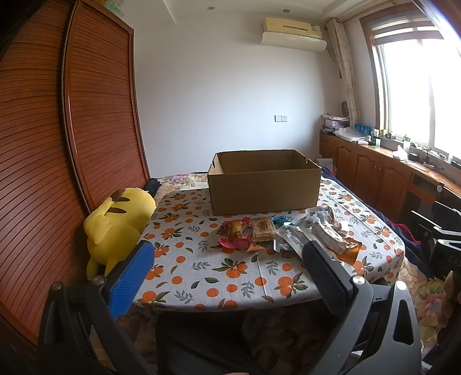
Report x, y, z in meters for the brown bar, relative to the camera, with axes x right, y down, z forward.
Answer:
(0.074, 0.085, 0.382)
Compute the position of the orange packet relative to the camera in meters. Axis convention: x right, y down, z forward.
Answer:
(0.239, 0.120, 0.301)
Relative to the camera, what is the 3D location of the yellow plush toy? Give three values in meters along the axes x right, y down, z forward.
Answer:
(-0.432, 0.122, 0.587)
